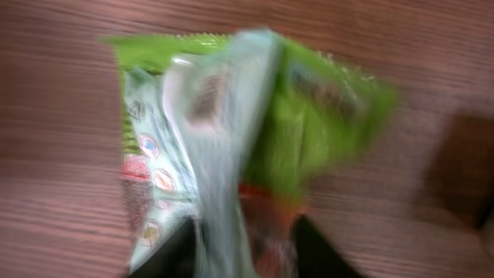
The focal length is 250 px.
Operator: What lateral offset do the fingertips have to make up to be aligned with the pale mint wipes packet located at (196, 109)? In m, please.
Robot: left by 0.025
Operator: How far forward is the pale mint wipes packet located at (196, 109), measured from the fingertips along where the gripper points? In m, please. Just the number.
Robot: 0.051
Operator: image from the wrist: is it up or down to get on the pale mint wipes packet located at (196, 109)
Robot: up
